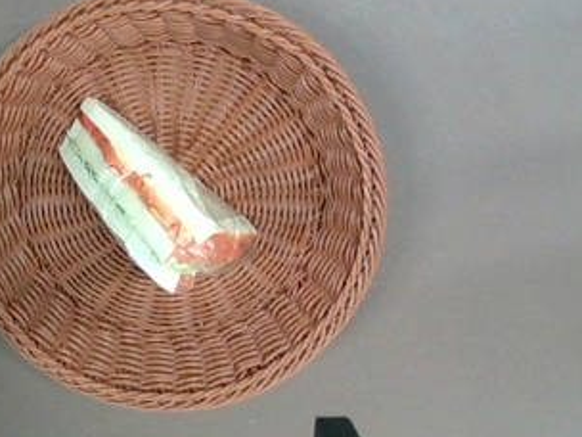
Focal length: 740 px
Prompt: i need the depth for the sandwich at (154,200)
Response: It's 44 centimeters away.

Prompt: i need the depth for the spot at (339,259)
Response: It's 53 centimeters away.

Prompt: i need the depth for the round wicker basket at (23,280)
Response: It's 52 centimeters away.

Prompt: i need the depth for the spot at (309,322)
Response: It's 54 centimeters away.

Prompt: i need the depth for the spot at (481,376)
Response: It's 62 centimeters away.

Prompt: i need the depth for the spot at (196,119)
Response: It's 52 centimeters away.

